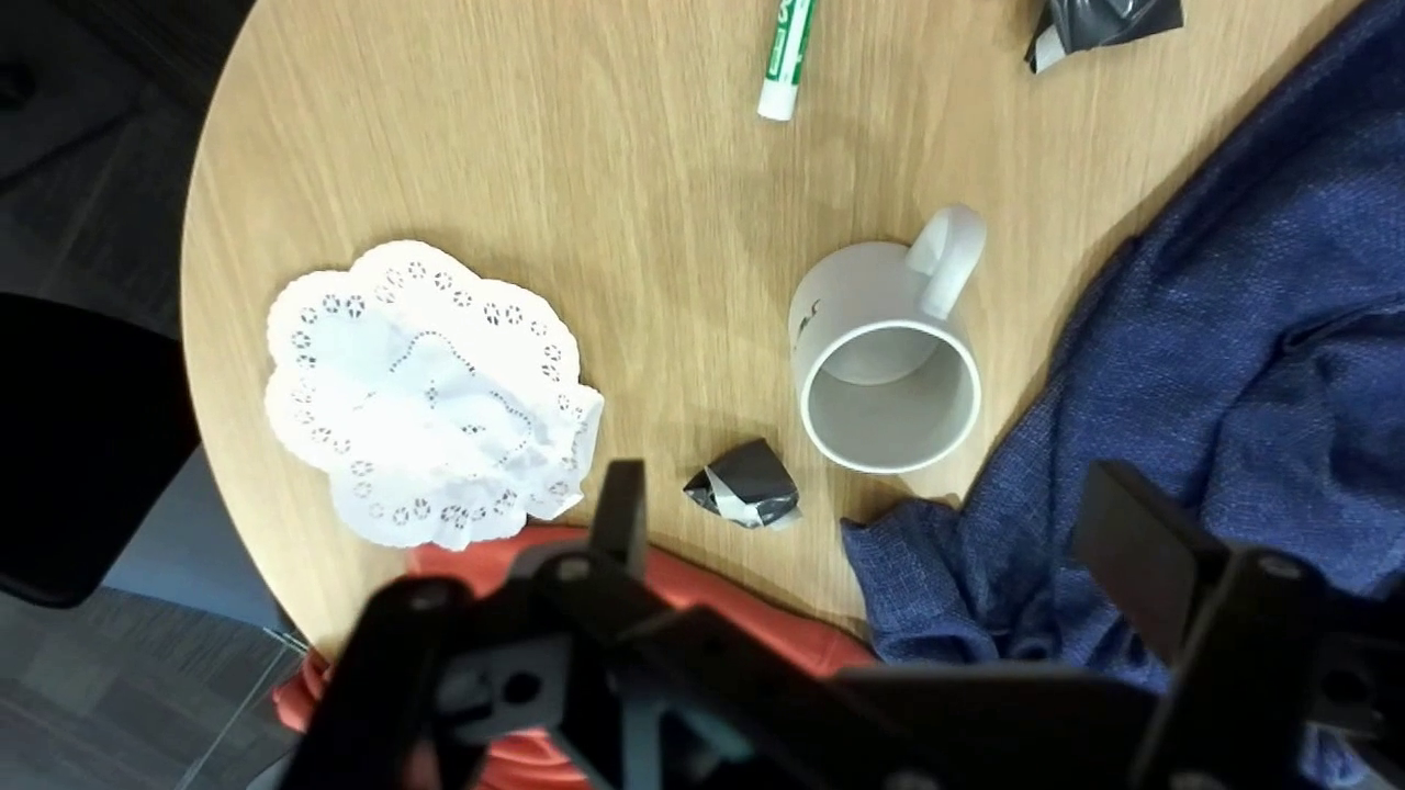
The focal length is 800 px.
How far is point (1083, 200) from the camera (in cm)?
44.5
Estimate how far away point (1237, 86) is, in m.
0.41
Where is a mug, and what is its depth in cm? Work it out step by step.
Pixel: (880, 347)
Opposite edges: (881, 472), (889, 244)
Apparent span = √((889 − 881)² + (472 − 244)²) = 228 px
Physical span ≈ 12.6 cm
Distance = focal length × physical span / apparent span = 800 × 12.6 / 228 = 44.2 cm
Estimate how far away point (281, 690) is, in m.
0.63
